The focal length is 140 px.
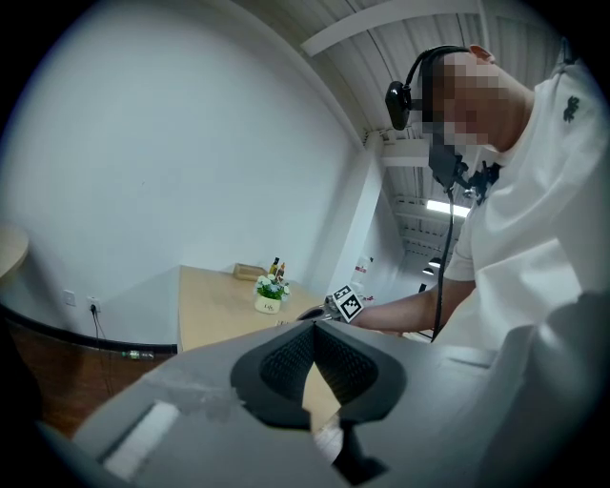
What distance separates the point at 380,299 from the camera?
13.248 ft

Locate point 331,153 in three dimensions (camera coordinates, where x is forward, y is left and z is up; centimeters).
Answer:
(132.4, -22.5, 93.8)

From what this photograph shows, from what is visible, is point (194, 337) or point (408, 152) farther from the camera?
point (408, 152)

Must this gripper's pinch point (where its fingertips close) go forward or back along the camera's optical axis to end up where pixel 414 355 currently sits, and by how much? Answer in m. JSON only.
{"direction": "back", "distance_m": 0.063}

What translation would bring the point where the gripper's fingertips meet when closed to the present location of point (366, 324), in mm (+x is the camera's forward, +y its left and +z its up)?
(275, -164, -186)

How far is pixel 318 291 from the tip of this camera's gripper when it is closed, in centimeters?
150.8

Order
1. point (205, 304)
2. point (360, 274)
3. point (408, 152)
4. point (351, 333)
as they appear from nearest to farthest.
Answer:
point (351, 333) < point (205, 304) < point (408, 152) < point (360, 274)

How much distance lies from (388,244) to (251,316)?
3605 millimetres

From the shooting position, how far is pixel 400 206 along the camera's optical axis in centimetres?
301.4

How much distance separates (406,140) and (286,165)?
5.596 feet

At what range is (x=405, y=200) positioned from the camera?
278.4 centimetres

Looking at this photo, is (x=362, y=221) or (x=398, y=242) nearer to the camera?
(x=362, y=221)

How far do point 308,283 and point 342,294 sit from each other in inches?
48.71

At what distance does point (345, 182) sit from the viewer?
160.5cm

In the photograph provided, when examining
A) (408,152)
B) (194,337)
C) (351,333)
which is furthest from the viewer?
(408,152)

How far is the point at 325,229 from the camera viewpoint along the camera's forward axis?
1570mm

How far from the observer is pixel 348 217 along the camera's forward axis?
4.994 ft

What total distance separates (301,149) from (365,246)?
197.5 centimetres

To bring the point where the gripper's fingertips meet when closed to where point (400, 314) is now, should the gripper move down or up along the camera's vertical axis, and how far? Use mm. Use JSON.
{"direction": "down", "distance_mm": 144}

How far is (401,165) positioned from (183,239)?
2.42 meters

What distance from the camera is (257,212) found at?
3.296 ft

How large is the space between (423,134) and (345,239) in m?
1.73

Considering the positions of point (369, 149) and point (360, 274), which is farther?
point (360, 274)

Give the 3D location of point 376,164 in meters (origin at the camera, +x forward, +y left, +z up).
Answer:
(1.594, -0.861, 1.030)

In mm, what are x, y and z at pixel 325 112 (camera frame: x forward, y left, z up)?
(1123, -161, 1312)

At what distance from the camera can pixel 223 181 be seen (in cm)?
78.3

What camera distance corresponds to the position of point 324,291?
1509mm
